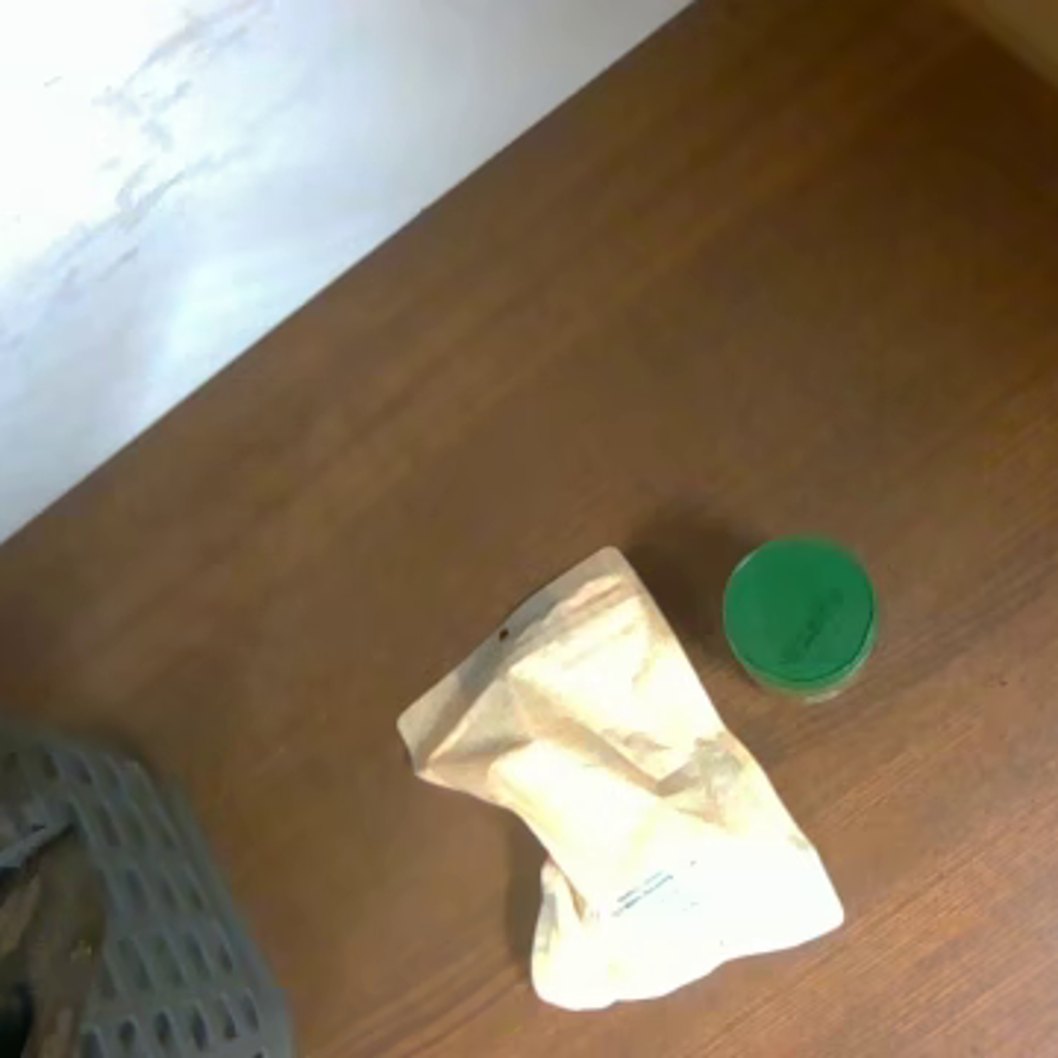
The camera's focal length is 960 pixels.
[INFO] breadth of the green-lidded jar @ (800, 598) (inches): 2.5
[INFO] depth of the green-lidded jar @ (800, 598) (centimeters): 41.6
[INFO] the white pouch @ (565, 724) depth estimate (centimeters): 47.1
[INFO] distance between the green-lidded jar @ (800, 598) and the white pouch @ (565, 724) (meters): 0.135
